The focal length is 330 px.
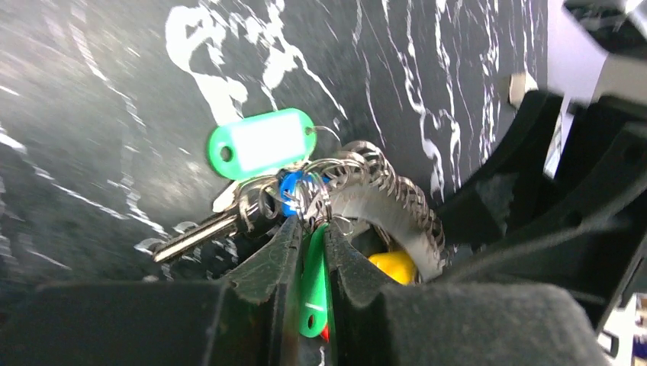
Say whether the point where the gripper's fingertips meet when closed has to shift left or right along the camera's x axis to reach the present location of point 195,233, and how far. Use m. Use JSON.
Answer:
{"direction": "left", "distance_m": 0.041}

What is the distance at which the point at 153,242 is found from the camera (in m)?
0.108

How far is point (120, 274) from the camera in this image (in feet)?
0.333

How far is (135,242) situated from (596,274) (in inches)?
7.66

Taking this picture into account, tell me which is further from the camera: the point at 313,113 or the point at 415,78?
the point at 415,78

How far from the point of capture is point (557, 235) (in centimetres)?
14.2

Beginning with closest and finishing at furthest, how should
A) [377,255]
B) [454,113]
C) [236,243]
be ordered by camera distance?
[236,243], [377,255], [454,113]

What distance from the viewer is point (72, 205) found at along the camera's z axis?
91mm

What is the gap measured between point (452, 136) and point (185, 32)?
0.219 metres

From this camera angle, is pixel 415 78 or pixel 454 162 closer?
pixel 415 78

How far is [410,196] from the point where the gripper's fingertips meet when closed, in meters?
0.072

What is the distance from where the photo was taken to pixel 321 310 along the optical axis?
0.456ft

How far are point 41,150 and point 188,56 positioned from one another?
0.051 m

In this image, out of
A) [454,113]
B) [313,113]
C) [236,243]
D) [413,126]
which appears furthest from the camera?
[454,113]

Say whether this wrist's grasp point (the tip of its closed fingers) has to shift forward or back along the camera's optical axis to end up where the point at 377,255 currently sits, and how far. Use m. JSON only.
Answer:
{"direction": "forward", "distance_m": 0.052}

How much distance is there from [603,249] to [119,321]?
18.9 centimetres

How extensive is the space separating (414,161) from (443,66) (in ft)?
0.261

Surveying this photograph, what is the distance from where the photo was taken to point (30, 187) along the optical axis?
0.085 metres

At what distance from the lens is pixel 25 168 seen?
8.4cm

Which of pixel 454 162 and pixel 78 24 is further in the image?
pixel 454 162

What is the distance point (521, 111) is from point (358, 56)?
0.343 ft

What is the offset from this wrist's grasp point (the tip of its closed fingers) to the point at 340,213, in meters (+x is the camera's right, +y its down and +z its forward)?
(0.014, -0.004, 0.015)

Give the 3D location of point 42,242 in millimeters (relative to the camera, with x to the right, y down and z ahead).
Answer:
(-74, 15, 87)

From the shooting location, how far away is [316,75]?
0.153 metres

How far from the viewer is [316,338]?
169 mm

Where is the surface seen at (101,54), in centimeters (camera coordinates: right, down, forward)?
(-6.2, -3.8, 9.3)

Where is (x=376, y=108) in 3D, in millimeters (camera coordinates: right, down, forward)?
(34, -44, 189)
